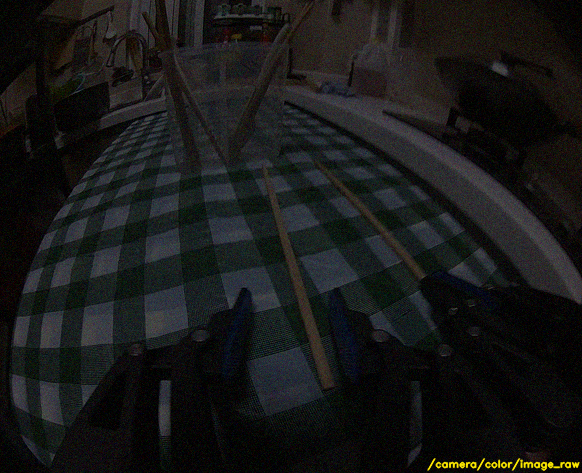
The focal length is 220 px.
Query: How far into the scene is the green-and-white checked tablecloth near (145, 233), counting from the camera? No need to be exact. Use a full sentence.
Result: Along the camera's viewing axis, the green-and-white checked tablecloth near (145, 233) is 0.17 metres out.
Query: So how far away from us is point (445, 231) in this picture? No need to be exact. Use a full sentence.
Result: In camera coordinates, point (445, 231) has a depth of 0.20 metres.
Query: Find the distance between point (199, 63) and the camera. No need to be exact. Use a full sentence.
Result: In camera coordinates, point (199, 63) has a depth of 0.17 metres.
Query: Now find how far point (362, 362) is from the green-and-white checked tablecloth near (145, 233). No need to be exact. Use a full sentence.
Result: The straight-line distance between the green-and-white checked tablecloth near (145, 233) and point (362, 362) is 0.19 metres.
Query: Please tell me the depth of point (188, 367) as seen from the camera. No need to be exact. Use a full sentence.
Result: Point (188, 367) is at a depth of 0.06 metres.
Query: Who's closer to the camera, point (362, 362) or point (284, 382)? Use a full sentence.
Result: Looking at point (362, 362) and point (284, 382), the camera sits closer to point (362, 362).
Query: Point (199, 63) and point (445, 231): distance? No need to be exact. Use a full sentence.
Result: The straight-line distance between point (199, 63) and point (445, 231) is 0.32 metres.
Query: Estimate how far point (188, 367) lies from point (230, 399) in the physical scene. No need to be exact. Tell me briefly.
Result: Straight-line distance, point (230, 399) to point (188, 367): 0.05 metres.
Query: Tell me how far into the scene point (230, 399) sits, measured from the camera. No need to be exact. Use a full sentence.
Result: The z-distance from the camera to point (230, 399) is 0.09 metres.
